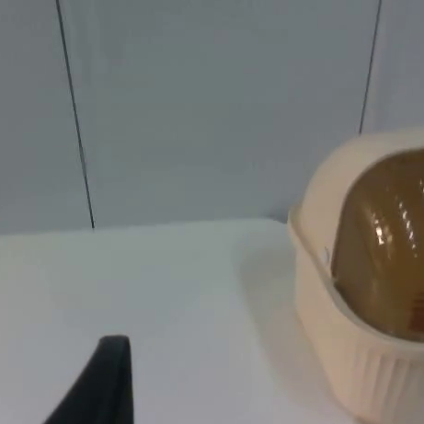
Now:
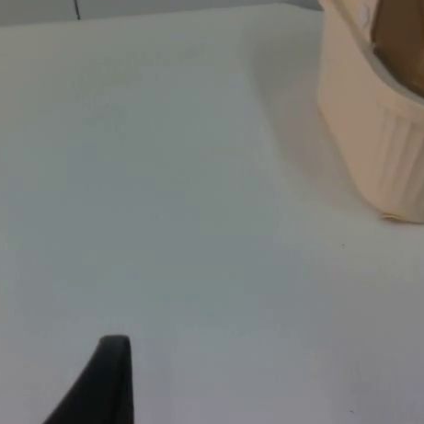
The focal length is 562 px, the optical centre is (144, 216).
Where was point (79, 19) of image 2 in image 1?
[93, 227]
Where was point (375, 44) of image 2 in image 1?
[335, 279]
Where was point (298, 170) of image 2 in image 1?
[283, 374]
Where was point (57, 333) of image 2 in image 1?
out of view
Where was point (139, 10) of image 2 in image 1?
[143, 221]
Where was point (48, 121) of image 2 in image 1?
[65, 322]
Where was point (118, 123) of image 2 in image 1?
[126, 325]
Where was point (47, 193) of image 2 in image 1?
[63, 393]
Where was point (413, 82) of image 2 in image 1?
[367, 314]
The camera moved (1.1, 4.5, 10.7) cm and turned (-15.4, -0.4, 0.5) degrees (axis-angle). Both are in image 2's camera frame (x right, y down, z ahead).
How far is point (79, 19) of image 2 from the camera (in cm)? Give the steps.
Match in image 1: (93, 227)
Lens distortion: small
Without the rotation = (93, 227) rotated by (15.4, 0.4, -0.5) degrees = (95, 73)
Shift in y = 73 - 19 = 54 px
Pixels from centre = 73 - 216 = -143 px
Depth = (focal length · move down - pixels from centre · move ahead) / shift = (562 · 4.5 - (-143) · 10.7) / 54 = (2529 - (-1530.1)) / 54 = 4059.1 / 54 = 75.2 cm
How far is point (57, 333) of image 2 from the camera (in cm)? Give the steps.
Match in image 1: out of view, so can't triangulate
Depth by eye ≈ 44.0 cm
